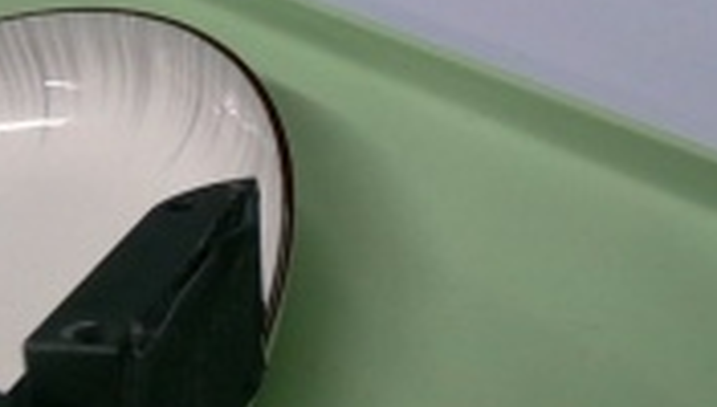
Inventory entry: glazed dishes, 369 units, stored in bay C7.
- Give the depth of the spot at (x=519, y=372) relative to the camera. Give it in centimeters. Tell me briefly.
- The depth of the spot at (x=519, y=372) is 17.9 cm.
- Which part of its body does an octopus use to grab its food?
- An octopus grabs food with its arms, which are lined with suckers.
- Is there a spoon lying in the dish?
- No, there is no spoon to be seen in the dish.
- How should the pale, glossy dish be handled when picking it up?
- Grip it gently by the rim and keep it level, since it may be breakable.
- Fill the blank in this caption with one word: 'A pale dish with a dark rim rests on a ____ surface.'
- Green
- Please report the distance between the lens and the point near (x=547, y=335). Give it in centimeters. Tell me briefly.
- The point near (x=547, y=335) sits 18.1 cm from the camera.
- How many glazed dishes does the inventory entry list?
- The entry lists 369 units of glazed dishes.
